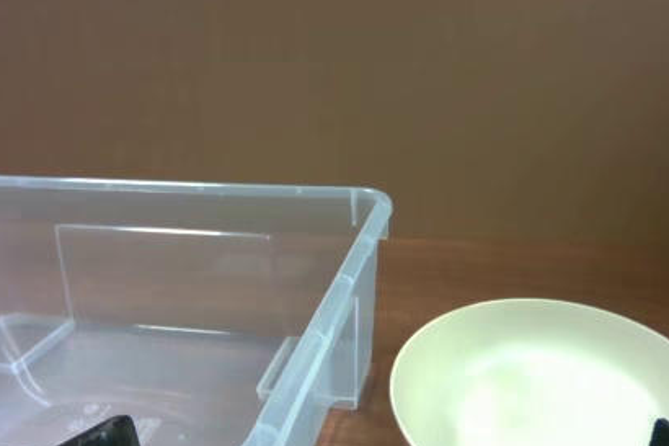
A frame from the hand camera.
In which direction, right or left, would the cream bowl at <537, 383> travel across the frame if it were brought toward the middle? left
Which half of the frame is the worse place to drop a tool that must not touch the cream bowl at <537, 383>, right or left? right
